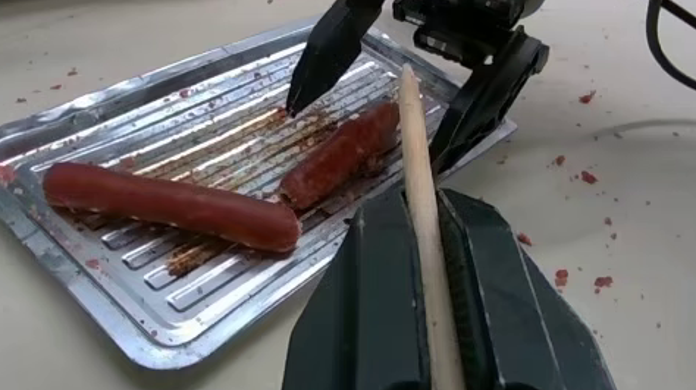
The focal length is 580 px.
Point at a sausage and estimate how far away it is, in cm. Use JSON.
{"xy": [256, 223], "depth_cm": 20.8}
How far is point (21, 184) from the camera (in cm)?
21.5
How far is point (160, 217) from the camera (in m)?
0.210
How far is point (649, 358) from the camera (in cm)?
20.4
